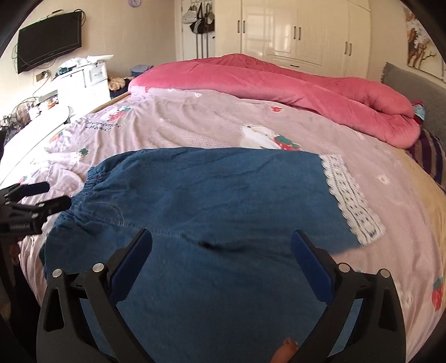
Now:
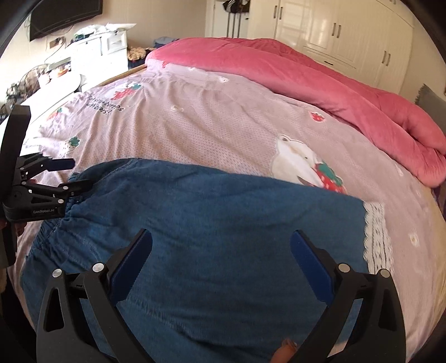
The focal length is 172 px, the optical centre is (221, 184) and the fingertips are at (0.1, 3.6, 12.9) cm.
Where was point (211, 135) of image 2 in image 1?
[193, 132]
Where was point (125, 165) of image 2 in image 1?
[134, 154]
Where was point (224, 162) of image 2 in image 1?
[205, 145]
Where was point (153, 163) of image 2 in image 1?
[155, 149]
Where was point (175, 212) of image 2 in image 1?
[175, 175]
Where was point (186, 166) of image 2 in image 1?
[178, 148]
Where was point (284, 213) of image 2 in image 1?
[250, 164]
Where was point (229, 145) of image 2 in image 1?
[207, 135]
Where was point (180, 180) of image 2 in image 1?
[175, 157]
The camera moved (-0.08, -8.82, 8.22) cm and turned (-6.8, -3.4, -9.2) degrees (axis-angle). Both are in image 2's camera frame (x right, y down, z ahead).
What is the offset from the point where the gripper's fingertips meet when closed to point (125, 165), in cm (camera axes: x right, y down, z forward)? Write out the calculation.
Same point in image 1: (134, 154)
Lens distortion: too large to triangulate
Depth by eye: about 20.5 cm
Right of the camera: about -13.0 cm
Down from the camera: about -2.5 cm
From the fingertips = (right, down, depth) - fingertips = (-13.0, -2.5, 20.5) - (0.1, 3.6, 12.9) = (-13.1, -6.1, 7.6) cm
Is that point where the fingertips would close? no
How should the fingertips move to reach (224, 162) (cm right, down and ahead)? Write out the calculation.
Same point in image 1: (205, 145)
Lens distortion: small
Without the rotation = (205, 145) rotated by (6.8, 3.4, 9.2) degrees = (223, 122)
Shift in y = 122 - 162 = -40 px
Pixels from centre = 122 - 184 = -62 px
Depth = (focal length * move down - pixels from centre * move ahead) / shift = (172 * (-8.82) - (-62) * 8.22) / (-40) = (-1517.04 - (-509.64)) / (-40) = -1007.4 / (-40) = 25.2 cm
Right of the camera = (x - centre x) * depth / focal length = (224 - 221) * 25.2 / 172 = 0.4 cm
Down from the camera = (y - centre y) * depth / focal length = (162 - 184) * 25.2 / 172 = -3.2 cm
From the fingertips = (right, down, depth) - fingertips = (0.4, -3.2, 25.2) - (0.1, 3.6, 12.9) = (0.3, -6.8, 12.3) cm
Is that point where the fingertips would close? no
